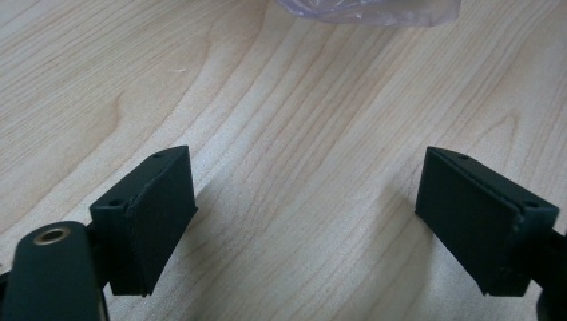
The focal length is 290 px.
| pixel (195,28) → pixel (427,270) length (mm) | 142 |
| pixel (484,18) range from camera (mm) | 148 |
| nearer item, pixel (103,27) vs pixel (427,270) | pixel (427,270) |
| pixel (195,28) camera distance (mm) | 141 |
